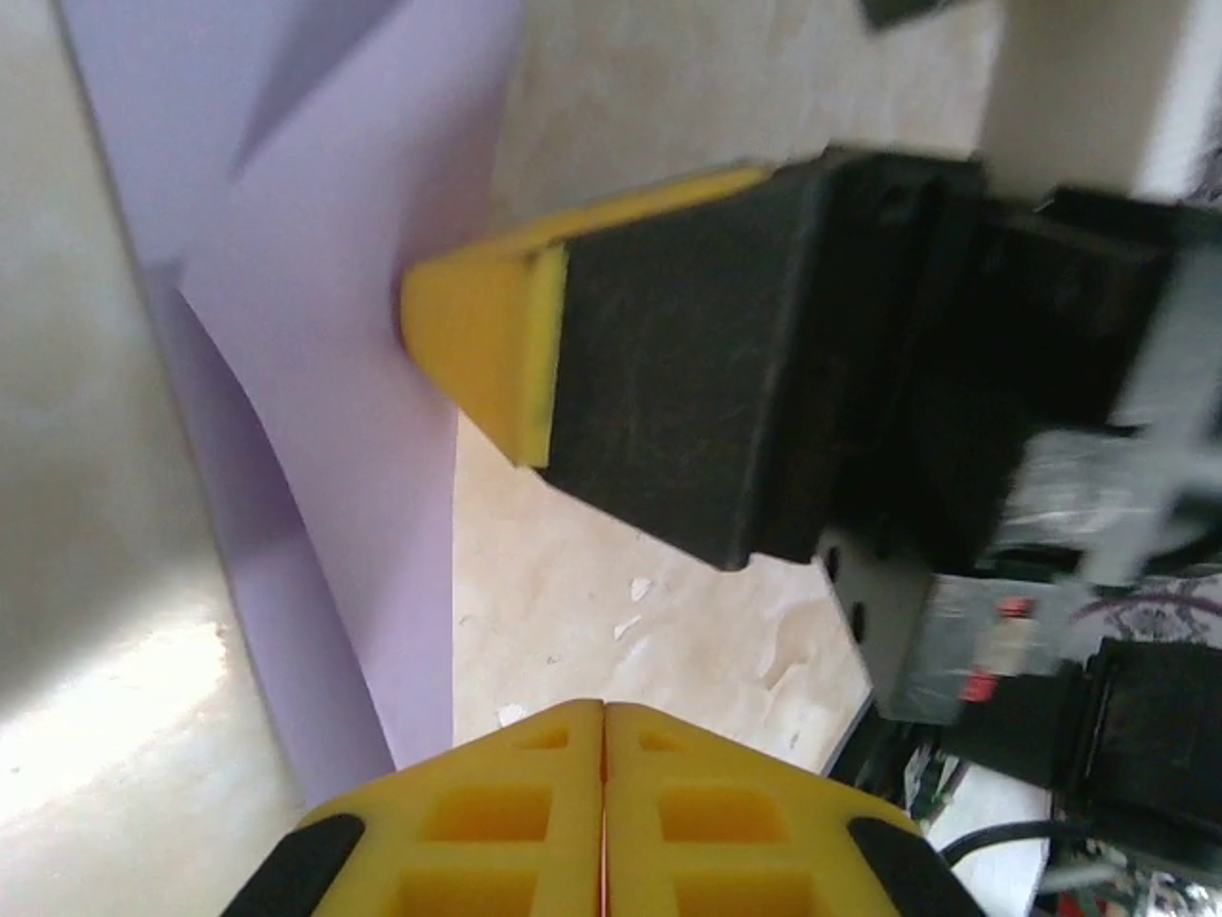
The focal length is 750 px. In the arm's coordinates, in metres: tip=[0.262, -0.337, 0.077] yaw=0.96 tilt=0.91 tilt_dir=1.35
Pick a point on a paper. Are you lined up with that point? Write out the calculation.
Paper: pixel (325, 383)
Going straight down, the gripper lands at: (346, 627)
Gap right in the image: about -0.002 m
Gap up in the image: about 0.044 m
Image right, in the arm's axes = (cos(yaw), sin(yaw)) = (cos(0.96), sin(0.96)) = (0.574, 0.819)
Image up, in the arm's axes = (-sin(yaw), cos(yaw)) = (-0.819, 0.574)
Move = gap right * image right + gap up * image up = -0.002 * (0.574, 0.819) + 0.044 * (-0.819, 0.574) = (-0.037, 0.024) m
New position = tip + move = (0.262, -0.337) + (-0.037, 0.024) = (0.225, -0.313) m
Length of the move = sqrt((-0.037)^2 + 0.024^2) = 0.044 m
Lined up (within 0.02 m)? 0.044 >= 0.02, so no
